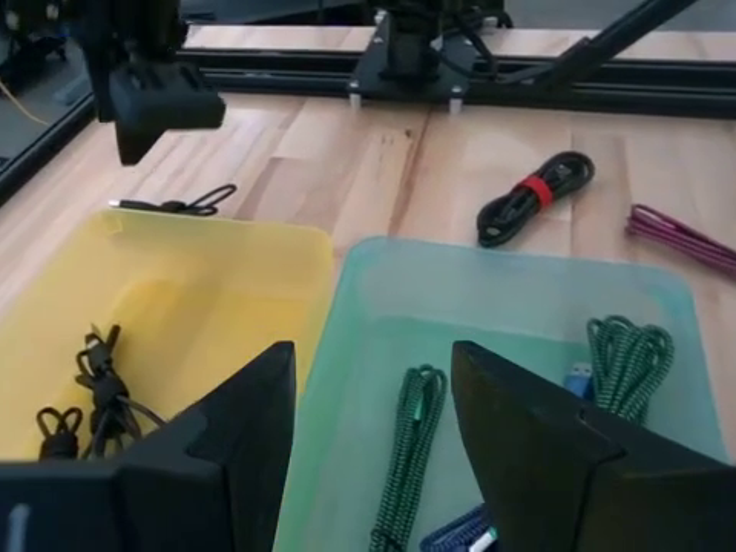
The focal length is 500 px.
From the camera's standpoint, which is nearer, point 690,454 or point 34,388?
point 690,454

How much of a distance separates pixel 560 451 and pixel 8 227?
536mm

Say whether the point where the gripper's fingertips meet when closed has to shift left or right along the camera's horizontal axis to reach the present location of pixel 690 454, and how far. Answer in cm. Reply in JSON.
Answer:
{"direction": "right", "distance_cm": 3.8}

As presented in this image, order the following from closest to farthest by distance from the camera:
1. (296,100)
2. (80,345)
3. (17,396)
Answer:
(17,396)
(80,345)
(296,100)

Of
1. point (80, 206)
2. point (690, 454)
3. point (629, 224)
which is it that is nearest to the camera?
point (690, 454)

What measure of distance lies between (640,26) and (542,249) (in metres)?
0.237

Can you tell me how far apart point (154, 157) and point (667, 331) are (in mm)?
477

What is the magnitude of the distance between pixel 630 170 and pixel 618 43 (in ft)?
0.405

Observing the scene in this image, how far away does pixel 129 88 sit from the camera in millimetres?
244

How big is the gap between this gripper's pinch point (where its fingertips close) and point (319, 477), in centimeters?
19.6

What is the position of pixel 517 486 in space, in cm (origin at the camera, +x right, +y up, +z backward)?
(2.3, -3.3, -7.9)

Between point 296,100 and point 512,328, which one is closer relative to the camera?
point 512,328

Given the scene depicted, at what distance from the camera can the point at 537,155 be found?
469 millimetres

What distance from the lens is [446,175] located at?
457 mm

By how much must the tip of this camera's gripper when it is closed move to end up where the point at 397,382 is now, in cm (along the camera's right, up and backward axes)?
(1.6, -4.8, -20.8)

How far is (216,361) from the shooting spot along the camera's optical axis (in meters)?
0.334

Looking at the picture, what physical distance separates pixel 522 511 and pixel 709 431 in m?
0.197

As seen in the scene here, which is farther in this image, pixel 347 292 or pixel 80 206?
pixel 80 206

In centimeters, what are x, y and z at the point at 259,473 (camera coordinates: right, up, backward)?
(-1.6, -2.9, -7.2)

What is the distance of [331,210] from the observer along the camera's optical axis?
1.421 feet

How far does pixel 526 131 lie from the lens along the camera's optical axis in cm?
49.7

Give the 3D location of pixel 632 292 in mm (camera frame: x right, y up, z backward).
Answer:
(152, -9, -298)

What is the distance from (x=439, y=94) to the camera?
1.698 feet

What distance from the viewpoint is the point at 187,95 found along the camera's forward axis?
25.7 cm

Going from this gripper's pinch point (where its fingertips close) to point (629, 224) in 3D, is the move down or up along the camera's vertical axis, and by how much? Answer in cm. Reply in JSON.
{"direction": "up", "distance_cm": 5.9}

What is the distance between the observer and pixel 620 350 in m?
0.276

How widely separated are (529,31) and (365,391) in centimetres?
55.4
